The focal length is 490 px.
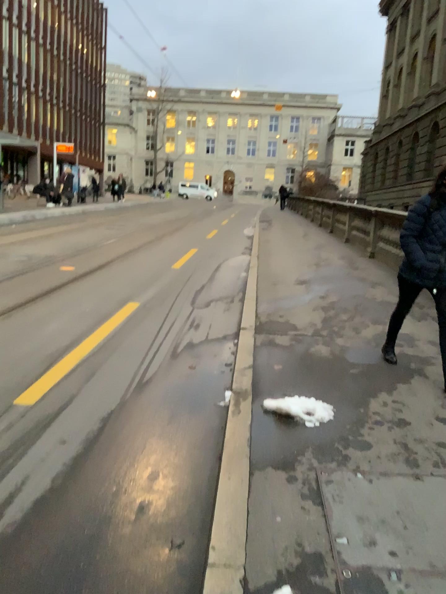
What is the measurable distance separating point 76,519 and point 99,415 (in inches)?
41.2

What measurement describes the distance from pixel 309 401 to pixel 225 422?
0.63 metres

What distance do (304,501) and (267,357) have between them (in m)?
2.07

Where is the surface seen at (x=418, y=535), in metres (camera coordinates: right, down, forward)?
(0.84, 1.06, 2.13)

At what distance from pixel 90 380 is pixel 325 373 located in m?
1.86

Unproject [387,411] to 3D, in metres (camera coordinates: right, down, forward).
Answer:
(1.12, 0.81, 3.33)

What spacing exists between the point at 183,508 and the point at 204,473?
0.32 m

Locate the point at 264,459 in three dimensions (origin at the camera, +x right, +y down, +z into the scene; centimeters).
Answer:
(23, 92, 270)

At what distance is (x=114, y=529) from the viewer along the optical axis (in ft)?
7.24

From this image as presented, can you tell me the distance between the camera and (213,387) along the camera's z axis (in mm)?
3865

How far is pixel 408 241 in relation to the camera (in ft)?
12.2

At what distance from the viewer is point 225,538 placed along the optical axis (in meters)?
2.08

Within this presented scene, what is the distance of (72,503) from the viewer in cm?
237

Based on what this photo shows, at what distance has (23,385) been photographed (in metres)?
3.73

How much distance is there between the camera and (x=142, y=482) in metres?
2.56

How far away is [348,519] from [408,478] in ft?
1.70

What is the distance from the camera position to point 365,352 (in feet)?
14.7

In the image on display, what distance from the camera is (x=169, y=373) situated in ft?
13.5
